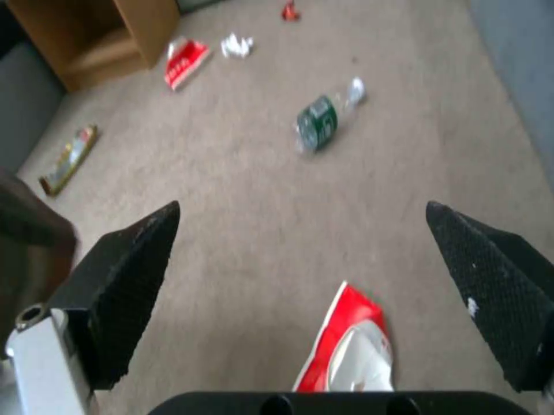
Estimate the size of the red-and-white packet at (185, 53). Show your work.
Real span ≈ 13.7 cm
Edges: (165, 74), (197, 42)
Apparent span = √((197 − 165)² + (74 − 42)²) = 45 px
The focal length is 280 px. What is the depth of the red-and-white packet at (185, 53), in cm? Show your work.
Depth = focal length × real span ÷ apparent span = 280 × 13.7 ÷ 45 = 85.2 cm
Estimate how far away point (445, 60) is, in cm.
58.6
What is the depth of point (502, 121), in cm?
47.0
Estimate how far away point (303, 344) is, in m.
0.38
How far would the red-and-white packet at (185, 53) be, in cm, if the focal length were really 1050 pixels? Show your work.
Depth = focal length × real span ÷ apparent span = 1050 × 13.7 ÷ 45 = 319.7 cm
